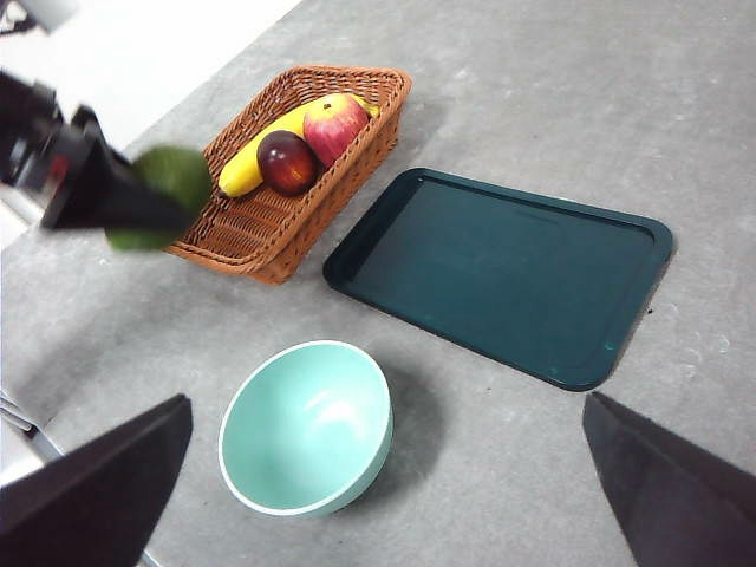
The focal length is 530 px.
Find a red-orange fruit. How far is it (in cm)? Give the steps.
Location: (334, 124)
Endpoints: (311, 147), (356, 102)
Span in the image = sqrt((356 - 311)**2 + (147 - 102)**2) = 64 px
Physical span ~ 6.5 cm
Depth = focal length * physical span / span in the image = 530 * 6.5 / 64 = 53.8 cm
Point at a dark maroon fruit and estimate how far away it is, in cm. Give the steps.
Location: (287, 162)
Endpoints: (266, 183), (306, 143)
Span in the image = sqrt((306 - 266)**2 + (183 - 143)**2) = 57 px
Physical span ~ 5.9 cm
Depth = focal length * physical span / span in the image = 530 * 5.9 / 57 = 54.9 cm
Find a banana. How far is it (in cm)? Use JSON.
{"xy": [243, 171], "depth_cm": 57.1}
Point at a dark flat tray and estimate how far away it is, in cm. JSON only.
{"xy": [501, 273], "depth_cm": 44.1}
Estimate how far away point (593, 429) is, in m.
0.117
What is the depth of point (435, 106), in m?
0.623
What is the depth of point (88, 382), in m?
0.509
